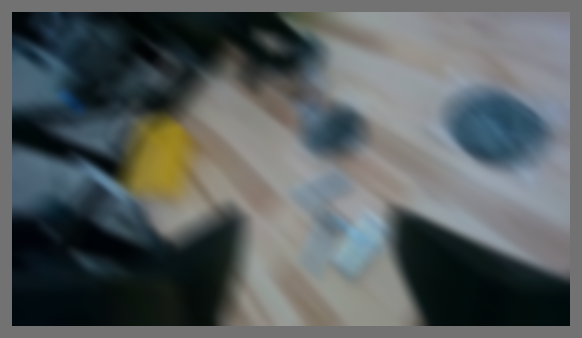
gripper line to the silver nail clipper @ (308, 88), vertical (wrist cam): up 1.7 cm
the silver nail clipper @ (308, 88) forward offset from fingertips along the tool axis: 38.9 cm
